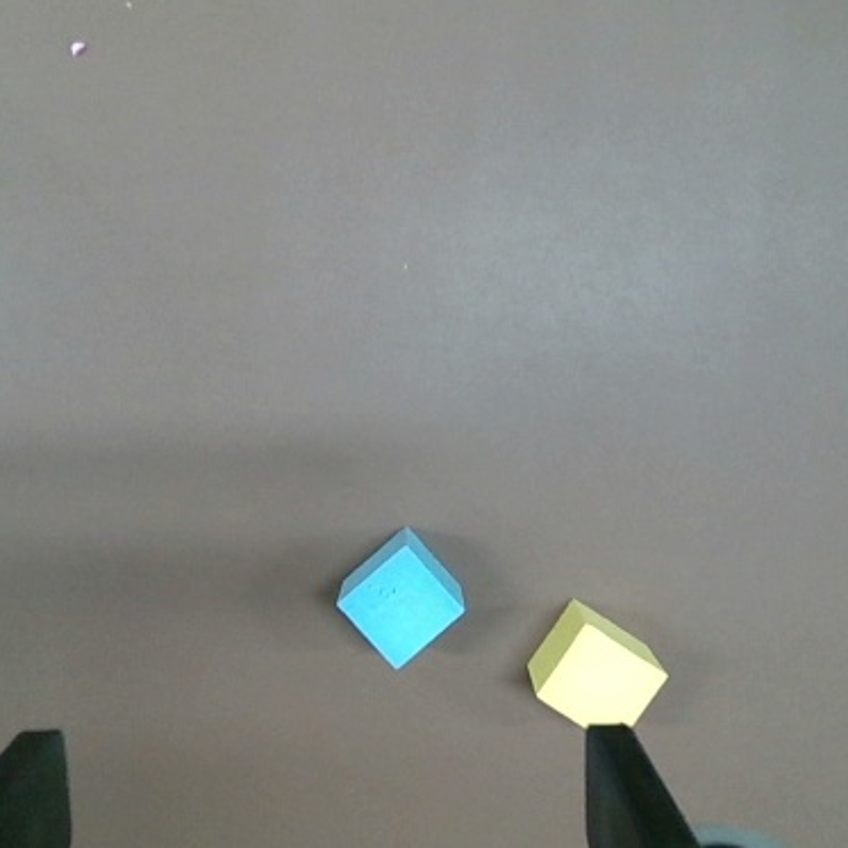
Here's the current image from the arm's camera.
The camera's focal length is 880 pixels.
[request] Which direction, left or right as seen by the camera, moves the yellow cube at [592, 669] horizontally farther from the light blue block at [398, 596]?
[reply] right
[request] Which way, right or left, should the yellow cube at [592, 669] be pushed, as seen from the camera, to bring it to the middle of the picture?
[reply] left
